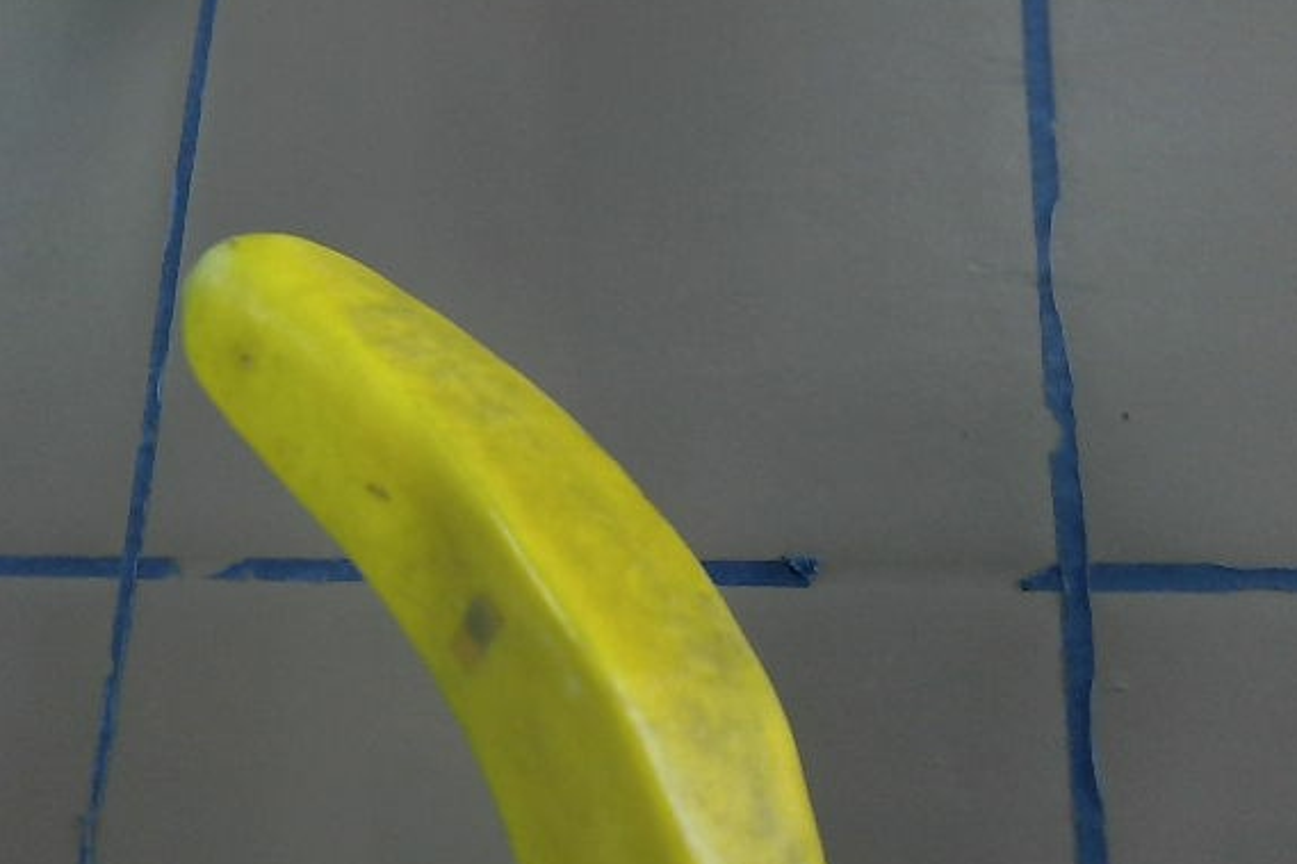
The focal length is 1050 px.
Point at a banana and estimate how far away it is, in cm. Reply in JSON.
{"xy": [609, 691], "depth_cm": 11.6}
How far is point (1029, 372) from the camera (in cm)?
39.1
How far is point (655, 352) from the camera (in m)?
0.435
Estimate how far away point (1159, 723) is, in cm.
35.1
